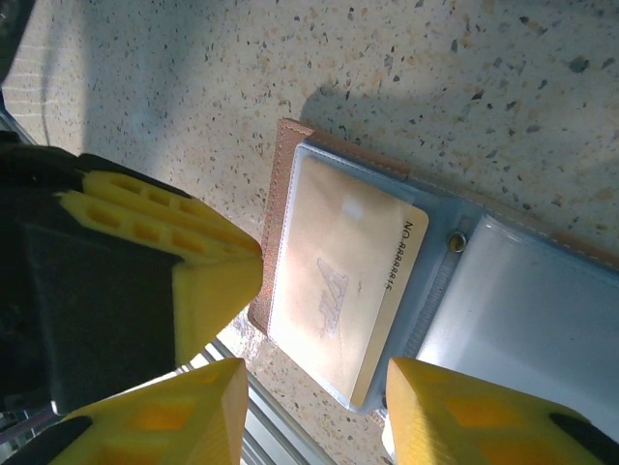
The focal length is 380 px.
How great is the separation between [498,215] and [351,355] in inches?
2.90

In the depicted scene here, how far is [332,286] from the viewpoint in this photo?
14.2 cm

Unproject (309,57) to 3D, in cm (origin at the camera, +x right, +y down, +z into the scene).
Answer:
(0.0, -6.5, 13.7)

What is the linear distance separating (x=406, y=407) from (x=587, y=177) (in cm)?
7.0

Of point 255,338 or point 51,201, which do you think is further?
point 255,338

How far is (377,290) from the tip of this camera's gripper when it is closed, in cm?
4.4

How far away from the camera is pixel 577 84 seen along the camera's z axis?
0.088m

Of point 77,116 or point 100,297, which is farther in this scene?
point 77,116

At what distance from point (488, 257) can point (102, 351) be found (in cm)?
10.7

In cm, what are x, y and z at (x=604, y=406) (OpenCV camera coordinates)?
(7.1, 4.1, 9.1)

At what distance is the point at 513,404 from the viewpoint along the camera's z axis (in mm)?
66

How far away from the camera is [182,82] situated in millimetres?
195

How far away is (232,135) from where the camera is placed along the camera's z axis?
0.178 metres

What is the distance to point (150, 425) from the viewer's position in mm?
72

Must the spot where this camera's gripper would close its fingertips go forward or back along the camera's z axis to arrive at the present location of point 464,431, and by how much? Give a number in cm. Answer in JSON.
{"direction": "back", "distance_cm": 3.5}

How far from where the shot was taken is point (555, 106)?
9.2 centimetres

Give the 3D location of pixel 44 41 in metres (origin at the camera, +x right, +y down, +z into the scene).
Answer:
(-0.226, -0.165, 0.317)

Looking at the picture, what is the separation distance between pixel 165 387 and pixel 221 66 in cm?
14.5

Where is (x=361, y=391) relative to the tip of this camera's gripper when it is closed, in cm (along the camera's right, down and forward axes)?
(1.8, 2.4, 5.1)

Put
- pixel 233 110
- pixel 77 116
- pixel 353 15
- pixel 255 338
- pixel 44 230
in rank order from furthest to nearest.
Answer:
1. pixel 77 116
2. pixel 255 338
3. pixel 233 110
4. pixel 353 15
5. pixel 44 230

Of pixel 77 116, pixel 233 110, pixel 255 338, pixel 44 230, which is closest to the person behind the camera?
pixel 44 230

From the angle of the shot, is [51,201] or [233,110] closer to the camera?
[51,201]

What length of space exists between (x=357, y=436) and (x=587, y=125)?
0.149m

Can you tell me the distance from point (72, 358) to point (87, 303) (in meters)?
0.018

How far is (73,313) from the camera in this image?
0.095 meters

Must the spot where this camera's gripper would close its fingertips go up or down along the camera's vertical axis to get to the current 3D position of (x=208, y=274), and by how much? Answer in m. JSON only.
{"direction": "up", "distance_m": 0.024}

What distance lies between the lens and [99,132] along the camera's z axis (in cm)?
28.5
